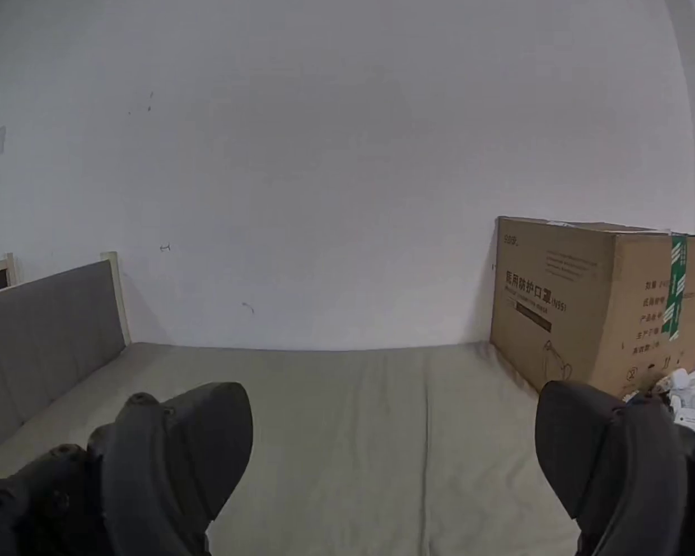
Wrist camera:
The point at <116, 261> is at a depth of 1.116 m.
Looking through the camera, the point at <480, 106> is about 0.965 m away.
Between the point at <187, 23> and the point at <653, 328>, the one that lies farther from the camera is the point at <187, 23>.
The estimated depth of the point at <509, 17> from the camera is 0.860 m.
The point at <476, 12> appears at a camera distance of 0.867 m.
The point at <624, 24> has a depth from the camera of 0.796 m.
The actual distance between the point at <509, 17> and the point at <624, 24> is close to 0.758 m.
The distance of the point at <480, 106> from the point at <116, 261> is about 1.555 m.
